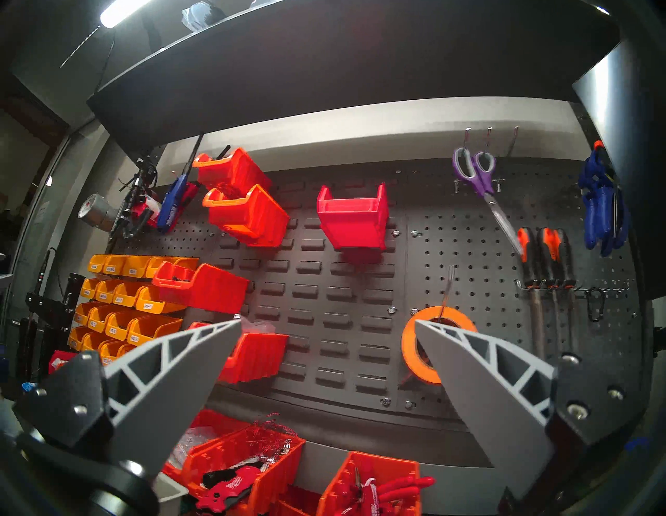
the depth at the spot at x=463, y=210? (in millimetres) Roughly 474 mm
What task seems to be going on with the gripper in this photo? Reaching toward a tool wall
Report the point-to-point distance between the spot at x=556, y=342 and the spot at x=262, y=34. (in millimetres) Roughly 805 mm
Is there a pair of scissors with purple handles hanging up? Yes, scissors with purple handles are hanging on the right side of the board.
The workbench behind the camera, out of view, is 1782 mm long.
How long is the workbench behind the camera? 1782 mm
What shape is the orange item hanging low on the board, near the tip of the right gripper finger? It is shaped like a round ring.
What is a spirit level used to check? A spirit level is used to check whether a surface is perfectly horizontal or vertical.
